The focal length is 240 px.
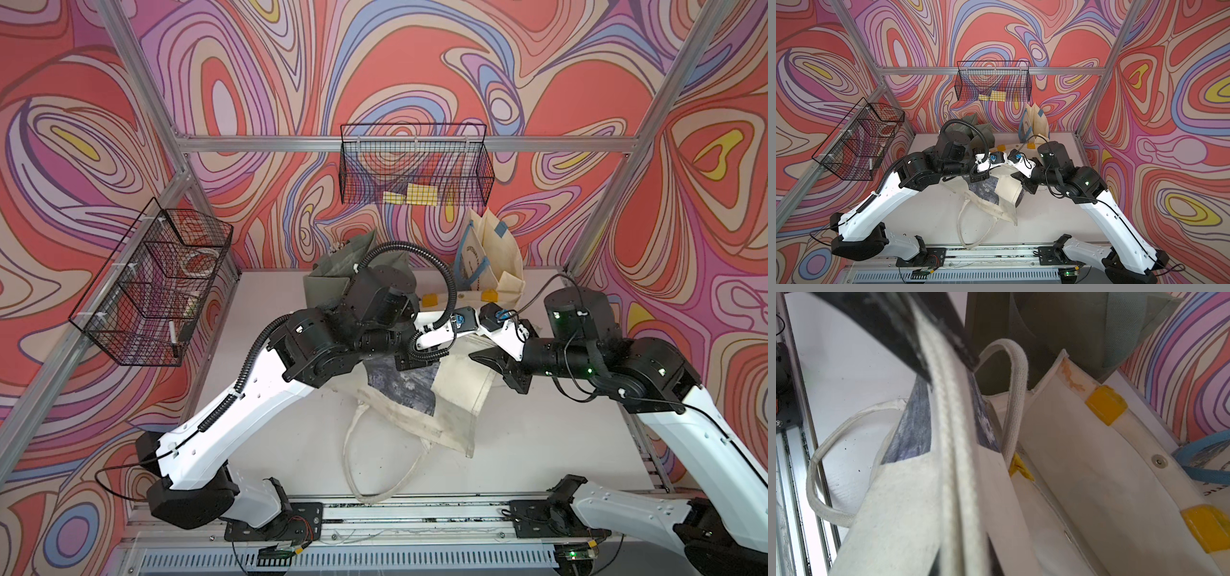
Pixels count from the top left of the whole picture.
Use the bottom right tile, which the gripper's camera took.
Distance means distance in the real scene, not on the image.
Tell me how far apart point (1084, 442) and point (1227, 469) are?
219 millimetres

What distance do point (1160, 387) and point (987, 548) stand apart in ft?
2.307

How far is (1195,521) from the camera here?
0.985ft

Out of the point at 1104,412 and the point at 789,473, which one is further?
the point at 789,473

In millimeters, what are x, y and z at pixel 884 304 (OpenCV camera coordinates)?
(-31, -31, 55)

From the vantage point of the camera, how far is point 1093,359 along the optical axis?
371 mm

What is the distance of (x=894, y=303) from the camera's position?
0.057 meters

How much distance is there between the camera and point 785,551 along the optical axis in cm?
34.4

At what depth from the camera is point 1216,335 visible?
0.521 metres

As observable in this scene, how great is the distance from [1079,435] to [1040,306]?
180 millimetres

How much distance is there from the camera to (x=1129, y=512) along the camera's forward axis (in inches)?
14.23

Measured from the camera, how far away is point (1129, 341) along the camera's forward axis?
1.040 ft

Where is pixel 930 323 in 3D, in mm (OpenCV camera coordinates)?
(-21, -30, 64)

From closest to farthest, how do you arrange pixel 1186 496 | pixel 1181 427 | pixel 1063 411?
pixel 1186 496
pixel 1063 411
pixel 1181 427

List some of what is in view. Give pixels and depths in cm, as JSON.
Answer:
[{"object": "cream bag", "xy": [1100, 473], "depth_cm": 37.9}]

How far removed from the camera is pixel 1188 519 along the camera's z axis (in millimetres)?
304

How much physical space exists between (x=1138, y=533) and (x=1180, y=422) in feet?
1.291

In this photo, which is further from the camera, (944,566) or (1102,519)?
(1102,519)
